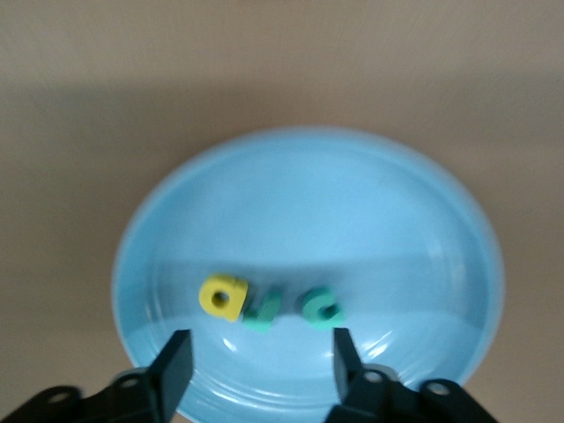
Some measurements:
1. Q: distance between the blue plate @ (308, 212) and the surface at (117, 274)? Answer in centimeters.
About 9.9 centimeters
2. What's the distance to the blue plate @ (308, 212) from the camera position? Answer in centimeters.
About 17.7 centimeters
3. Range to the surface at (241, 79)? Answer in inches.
About 6.2 inches
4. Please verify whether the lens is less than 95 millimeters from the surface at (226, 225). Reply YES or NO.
NO
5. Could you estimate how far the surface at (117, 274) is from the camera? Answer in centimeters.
About 16.6 centimeters
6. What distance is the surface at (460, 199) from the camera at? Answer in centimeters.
About 16.1 centimeters
